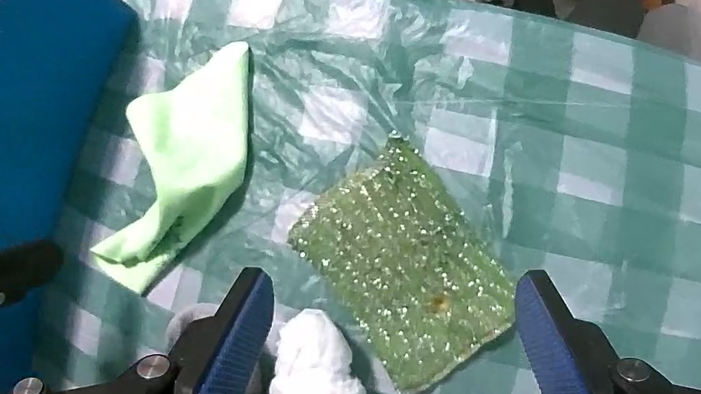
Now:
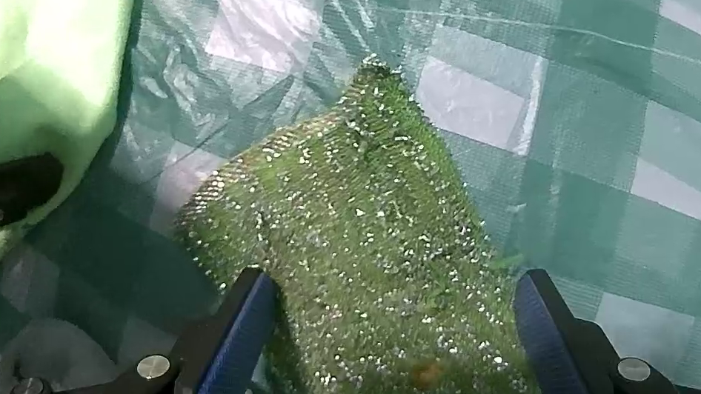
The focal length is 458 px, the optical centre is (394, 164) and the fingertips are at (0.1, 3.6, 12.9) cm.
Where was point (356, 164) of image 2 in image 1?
[391, 190]
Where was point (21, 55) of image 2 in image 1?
[171, 138]
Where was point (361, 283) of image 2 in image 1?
[400, 253]
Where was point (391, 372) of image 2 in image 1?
[421, 304]
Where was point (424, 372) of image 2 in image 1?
[441, 303]
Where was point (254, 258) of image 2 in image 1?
[339, 247]
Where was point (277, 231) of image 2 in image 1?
[350, 231]
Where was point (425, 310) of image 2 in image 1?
[435, 264]
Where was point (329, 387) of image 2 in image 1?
[387, 317]
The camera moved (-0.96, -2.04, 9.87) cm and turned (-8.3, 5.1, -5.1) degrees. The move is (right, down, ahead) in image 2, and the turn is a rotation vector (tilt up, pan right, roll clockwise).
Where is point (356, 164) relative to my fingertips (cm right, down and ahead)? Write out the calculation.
In image 1: (391, 190)
Lens distortion: small
With the camera's turn undone = (391, 190) rotated by (8.3, -5.1, 5.1) degrees = (351, 121)
Shift in y = 121 − 164 = -43 px
Pixels from centre = 121 − 164 = -43 px
Depth = (focal length × move down − pixels from centre × move ahead) ÷ shift = (458 × (-2.04) − (-43) × 9.87) ÷ (-43) = (-934.32 − (-424.41)) ÷ (-43) = -509.91 ÷ (-43) = 11.9 cm
Right of the camera = (x − centre x) × depth ÷ focal length = (356 − 394) × 11.9 ÷ 458 = -1.0 cm
Down from the camera = (y − centre y) × depth ÷ focal length = (164 − 164) × 11.9 ÷ 458 = 0.0 cm
From the fingertips = (right, down, depth) − fingertips = (-1.0, 0.0, 11.9) − (0.1, 3.6, 12.9) = (-1.1, -3.6, -1.0) cm
Is that point where the fingertips would close? no
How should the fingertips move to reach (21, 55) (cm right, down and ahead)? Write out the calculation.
In image 1: (171, 138)
Lens distortion: too large to triangulate
Depth by eye ≈ 11.7 cm
Right of the camera ≈ -13.0 cm
Down from the camera ≈ -3.8 cm
From the fingertips = (right, down, depth) − fingertips = (-13.0, -3.8, 11.7) − (0.1, 3.6, 12.9) = (-13.1, -7.4, -1.2) cm
Is that point where the fingertips would close? no
